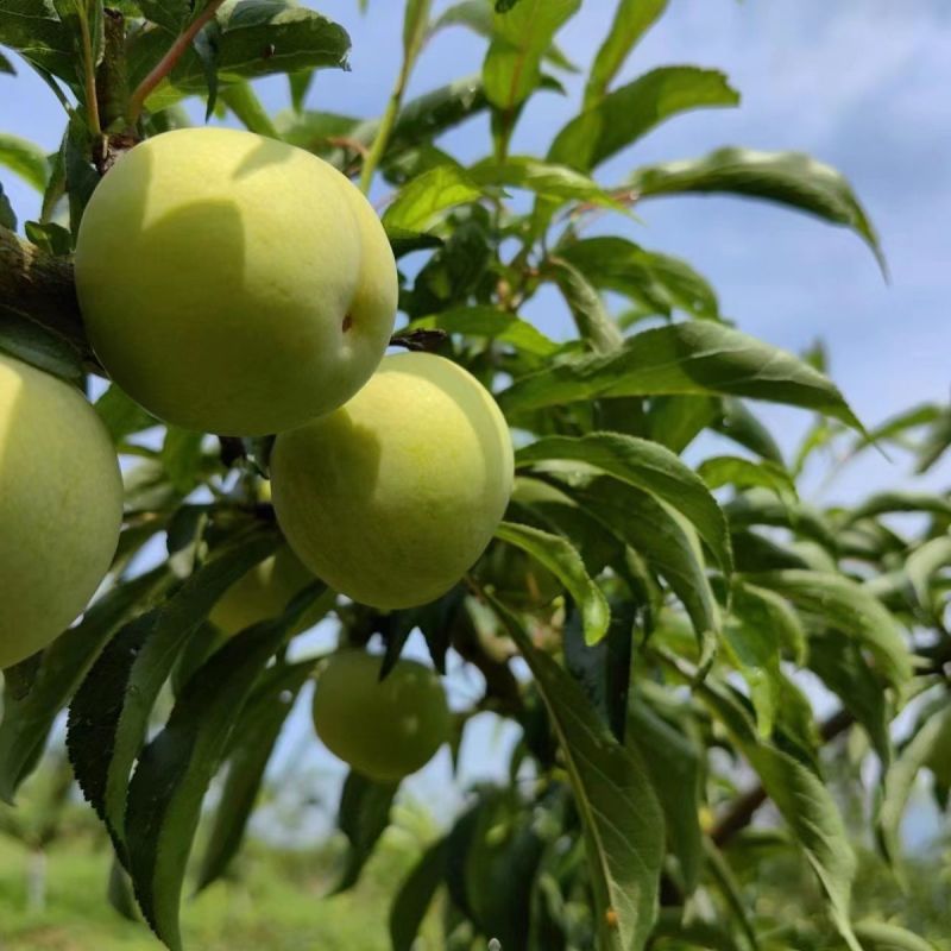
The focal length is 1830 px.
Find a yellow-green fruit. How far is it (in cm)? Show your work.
Location: (233, 281)
Edge pixels: (90, 200), (378, 361)
Size in the image = sqrt((378 - 90)^2 + (361 - 200)^2) = 330 px
Actual size ≈ 5.9 cm
Depth = focal length * actual size / size in the image = 1830 * 5.9 / 330 = 32.7 cm
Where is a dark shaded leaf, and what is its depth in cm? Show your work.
Location: (763, 184)
Edge pixels: (637, 170), (863, 208)
Size in the image = sqrt((863 - 637)^2 + (208 - 170)^2) = 229 px
Actual size ≈ 6.0 cm
Depth = focal length * actual size / size in the image = 1830 * 6.0 / 229 = 47.9 cm
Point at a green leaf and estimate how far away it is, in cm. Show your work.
Location: (681, 371)
Edge pixels: (503, 392), (820, 375)
Size in the image = sqrt((820 - 503)^2 + (392 - 375)^2) = 317 px
Actual size ≈ 7.2 cm
Depth = focal length * actual size / size in the image = 1830 * 7.2 / 317 = 41.6 cm
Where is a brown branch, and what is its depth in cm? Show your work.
Location: (760, 793)
Edge pixels: (713, 839), (849, 712)
Size in the image = sqrt((849 - 713)^2 + (839 - 712)^2) = 186 px
Actual size ≈ 6.4 cm
Depth = focal length * actual size / size in the image = 1830 * 6.4 / 186 = 63.0 cm
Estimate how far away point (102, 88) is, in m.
0.370
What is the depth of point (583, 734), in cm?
43.7
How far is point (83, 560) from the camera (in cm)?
32.5
